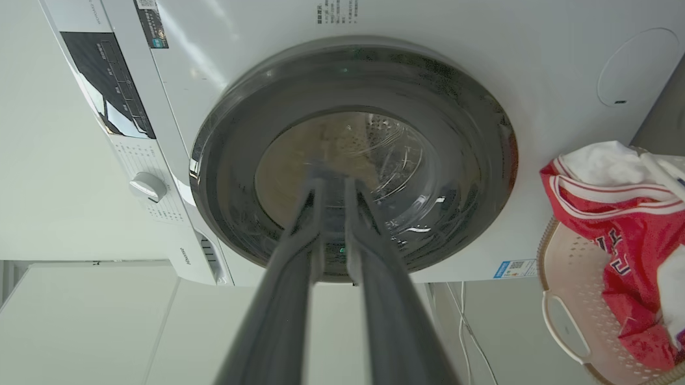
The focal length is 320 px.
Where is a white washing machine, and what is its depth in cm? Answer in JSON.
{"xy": [409, 68], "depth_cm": 35.5}
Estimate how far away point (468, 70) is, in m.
0.408
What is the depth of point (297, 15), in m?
0.361
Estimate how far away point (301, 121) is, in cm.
42.6
